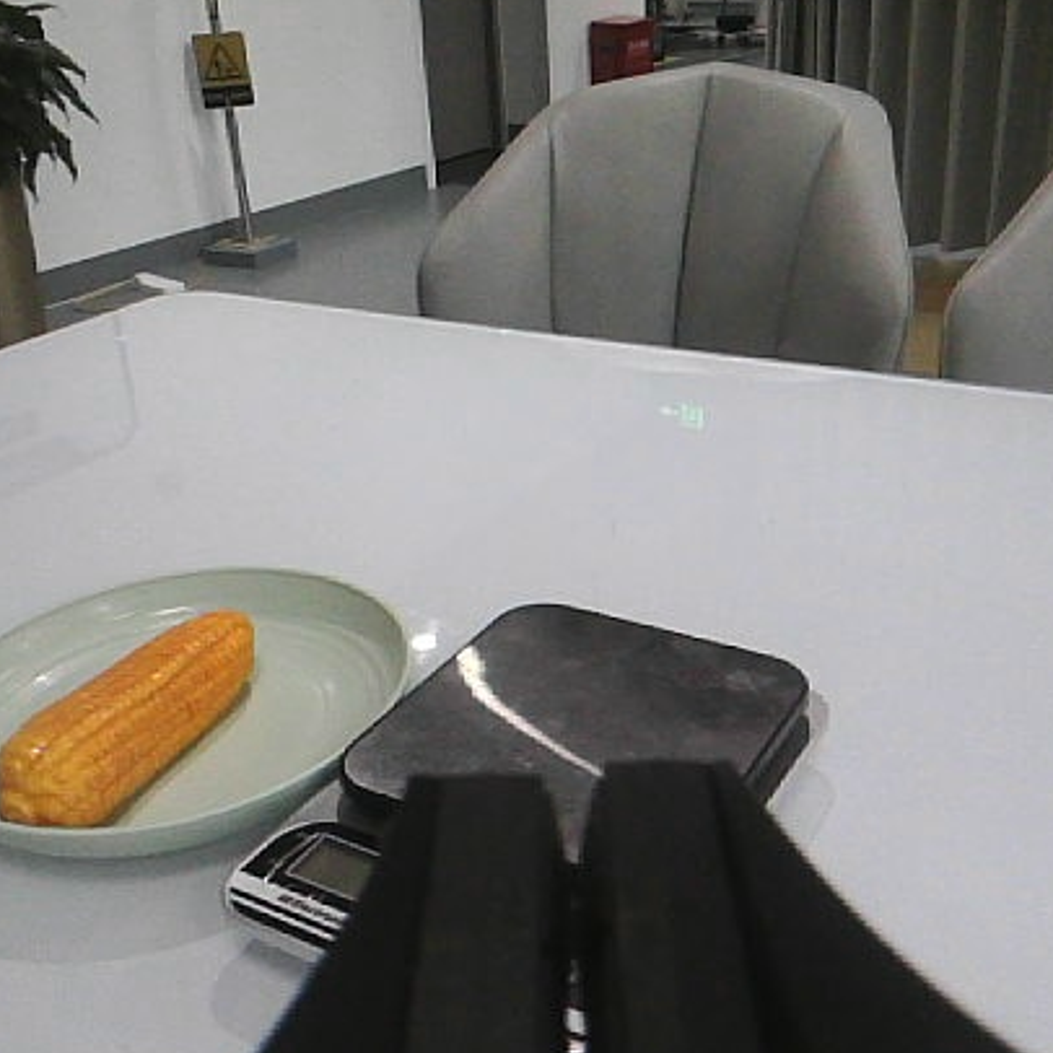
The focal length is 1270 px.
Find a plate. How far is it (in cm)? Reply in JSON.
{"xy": [333, 660], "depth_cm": 57.3}
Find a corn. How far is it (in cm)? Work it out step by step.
Location: (86, 753)
Endpoints: (0, 815), (252, 646)
Apparent size = √((252 − 0)² + (815 − 646)²) = 303 px
Physical size ≈ 12.1 cm
Depth = focal length × physical size / apparent size = 1270 × 12.1 / 303 = 50.7 cm
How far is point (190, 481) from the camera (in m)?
0.802
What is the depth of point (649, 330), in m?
1.292
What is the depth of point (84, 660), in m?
0.582
